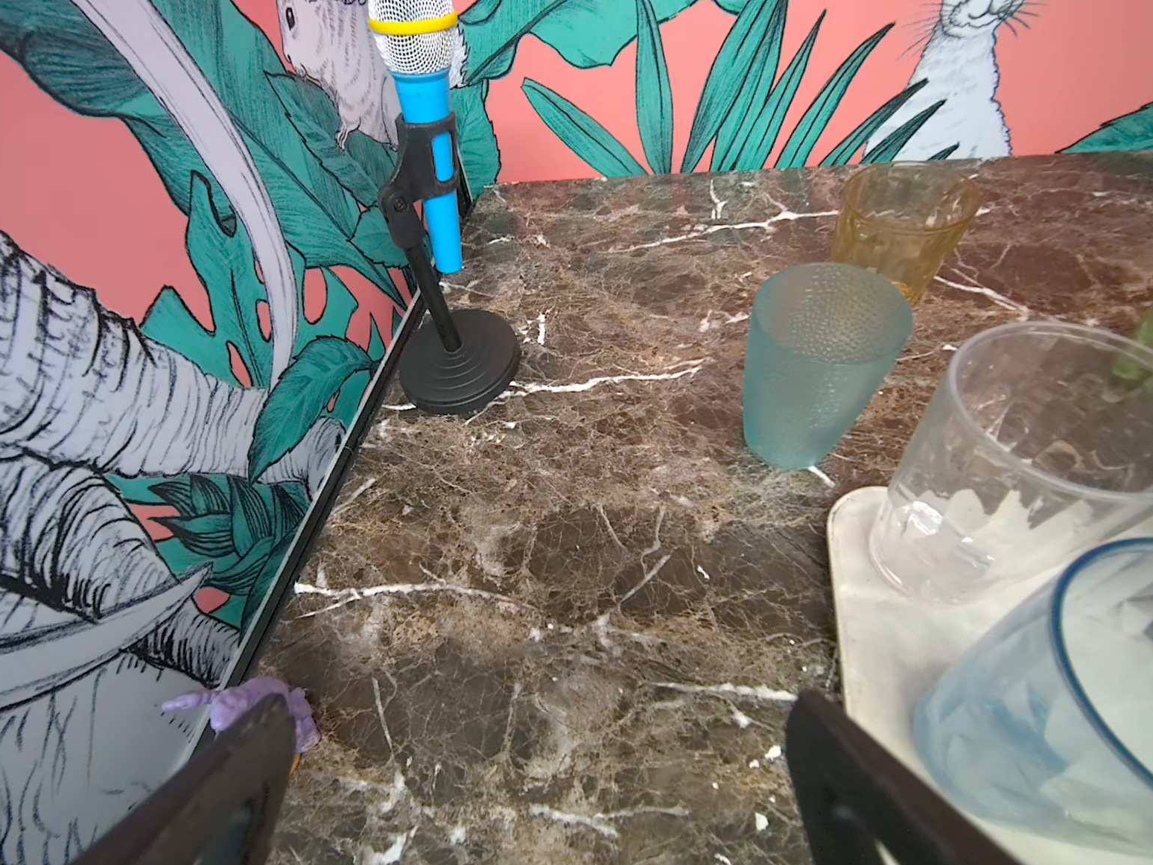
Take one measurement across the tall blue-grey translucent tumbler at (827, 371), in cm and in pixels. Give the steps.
Physical span ≈ 7.6 cm
Edges: (751, 322), (870, 399)
Span in pixels = √((870 − 751)² + (399 − 322)²) = 142 px
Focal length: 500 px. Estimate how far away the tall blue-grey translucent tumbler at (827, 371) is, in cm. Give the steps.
Distance from the camera = focal length × physical span / span in pixels = 500 × 7.6 / 142 = 26.8 cm
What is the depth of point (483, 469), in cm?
40.3
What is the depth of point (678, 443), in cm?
38.4
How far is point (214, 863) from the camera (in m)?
0.08
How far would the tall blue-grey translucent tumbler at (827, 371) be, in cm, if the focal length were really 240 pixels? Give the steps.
Distance from the camera = focal length × physical span / span in pixels = 240 × 7.6 / 142 = 12.8 cm
